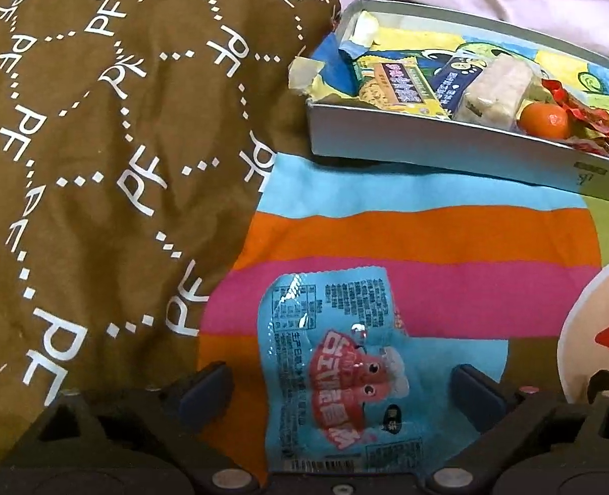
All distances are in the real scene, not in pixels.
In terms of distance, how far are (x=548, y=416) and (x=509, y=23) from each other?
408mm

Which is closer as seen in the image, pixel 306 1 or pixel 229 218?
pixel 229 218

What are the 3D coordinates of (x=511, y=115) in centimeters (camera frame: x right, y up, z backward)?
(12.0, 8.1, -19.0)

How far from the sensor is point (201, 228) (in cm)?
18.5

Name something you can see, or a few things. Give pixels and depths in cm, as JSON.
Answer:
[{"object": "flat blue plastic sausage packet", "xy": [339, 376], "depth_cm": 13.4}, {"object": "shallow grey cardboard snack box", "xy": [440, 153], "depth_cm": 20.0}]

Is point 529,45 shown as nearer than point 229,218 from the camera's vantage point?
No

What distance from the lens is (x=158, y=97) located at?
189 mm

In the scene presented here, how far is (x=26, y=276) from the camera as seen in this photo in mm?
120

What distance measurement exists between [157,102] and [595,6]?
1.562 feet

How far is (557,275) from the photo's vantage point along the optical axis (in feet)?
0.525

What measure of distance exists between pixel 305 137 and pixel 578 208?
17.8cm

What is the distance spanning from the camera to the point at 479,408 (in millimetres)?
107

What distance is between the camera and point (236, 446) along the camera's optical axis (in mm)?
132

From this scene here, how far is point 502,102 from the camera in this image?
19.5cm

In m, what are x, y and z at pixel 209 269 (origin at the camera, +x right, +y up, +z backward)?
(-0.045, -0.010, -0.177)

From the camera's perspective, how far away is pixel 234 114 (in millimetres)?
209

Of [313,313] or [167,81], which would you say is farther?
[167,81]

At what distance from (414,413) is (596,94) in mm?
378
